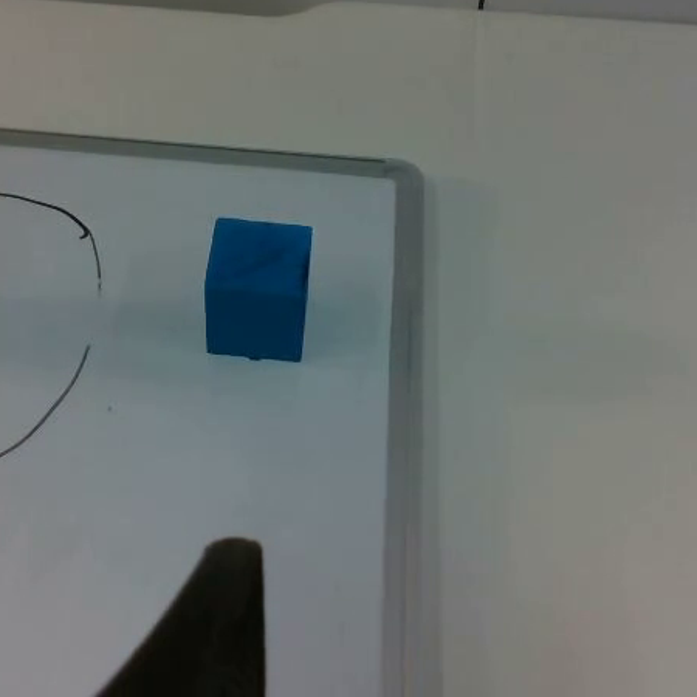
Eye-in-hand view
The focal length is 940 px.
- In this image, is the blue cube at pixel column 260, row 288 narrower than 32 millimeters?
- no
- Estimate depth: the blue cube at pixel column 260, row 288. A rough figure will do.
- 0.44 meters
